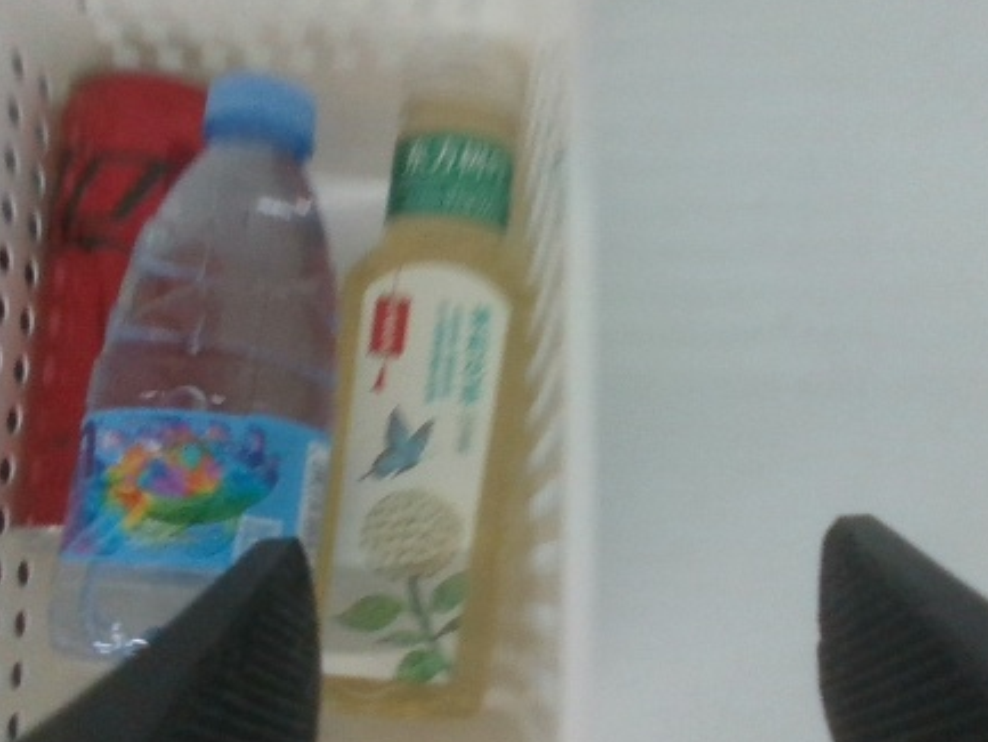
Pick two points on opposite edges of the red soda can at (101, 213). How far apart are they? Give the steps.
Actual size ≈ 12.0 cm
Endpoints: (23, 428), (153, 74)
Size in the image = √((153 − 23)² + (428 − 74)²) = 377 px
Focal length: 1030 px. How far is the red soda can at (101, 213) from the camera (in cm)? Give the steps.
Distance = focal length × actual size ÷ size in the image = 1030 × 12.0 ÷ 377 = 32.8 cm
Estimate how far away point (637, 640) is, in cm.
35.5
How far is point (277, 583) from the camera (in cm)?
10.4
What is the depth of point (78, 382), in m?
0.316
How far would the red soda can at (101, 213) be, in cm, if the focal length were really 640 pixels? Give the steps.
Distance = focal length × actual size ÷ size in the image = 640 × 12.0 ÷ 377 = 20.4 cm
